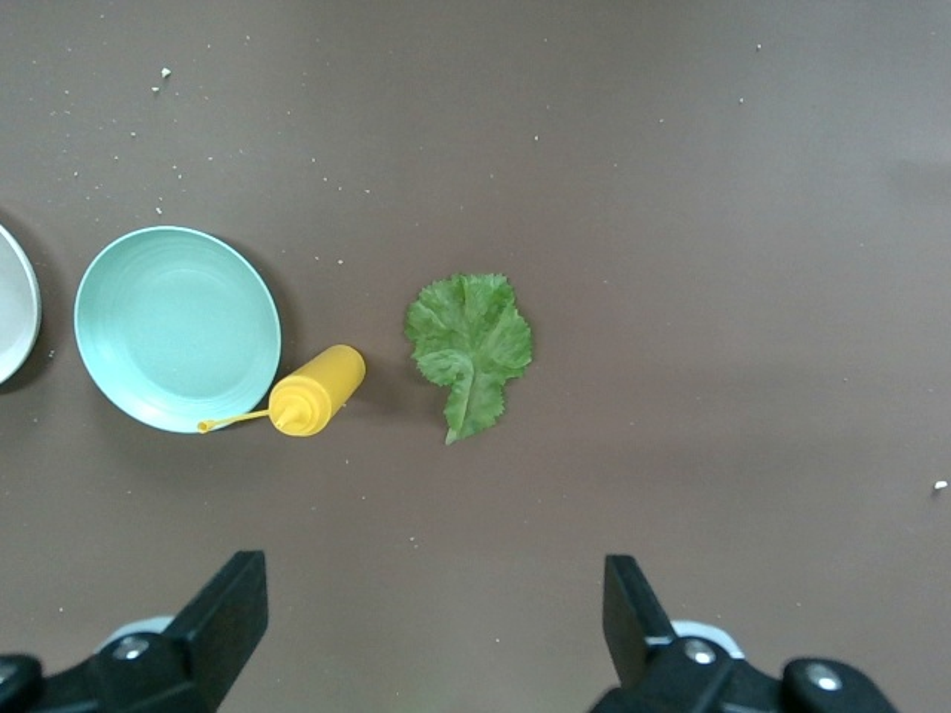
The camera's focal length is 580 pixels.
From this photo, how wide is the plate near (176, 312)?
Close to 19.5 cm.
How wide is the green lettuce leaf near (467, 330) from the gripper's point of view?
11.1 cm
Which sits further from the lens, the plate near (176, 312) or the yellow squeeze bottle near (305, 400)?
The plate is further away.
